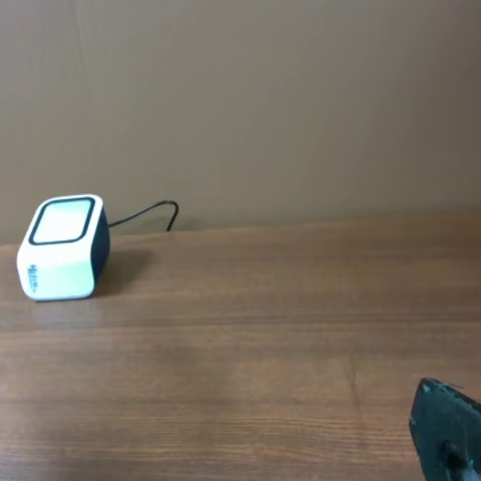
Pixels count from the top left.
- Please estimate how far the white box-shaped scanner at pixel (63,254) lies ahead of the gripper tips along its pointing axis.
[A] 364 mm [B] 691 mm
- [A] 364 mm
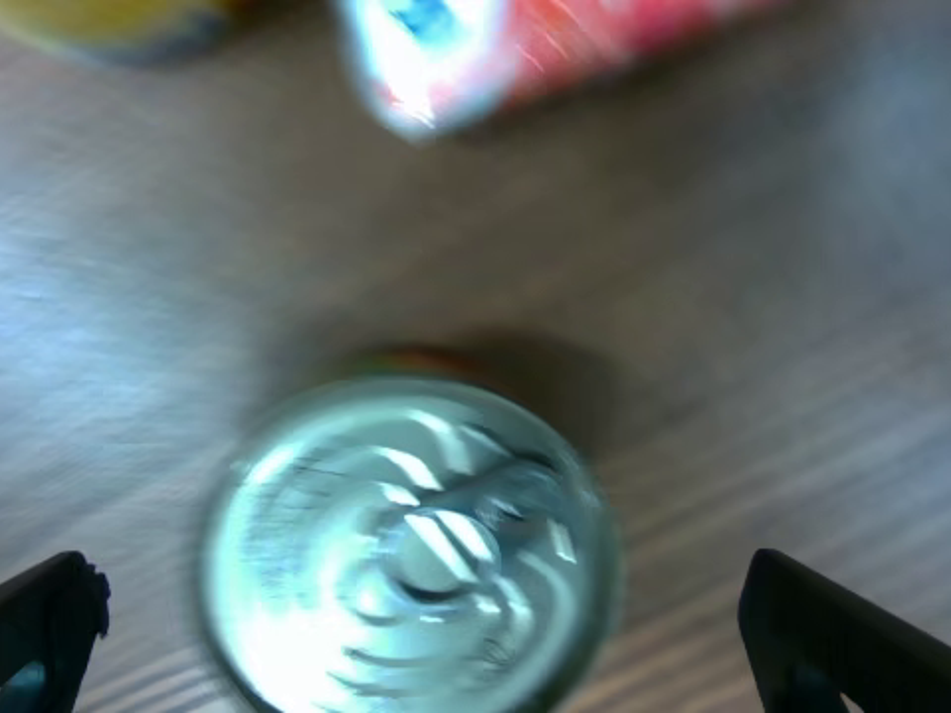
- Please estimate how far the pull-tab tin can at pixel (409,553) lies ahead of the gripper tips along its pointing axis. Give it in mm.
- 18 mm
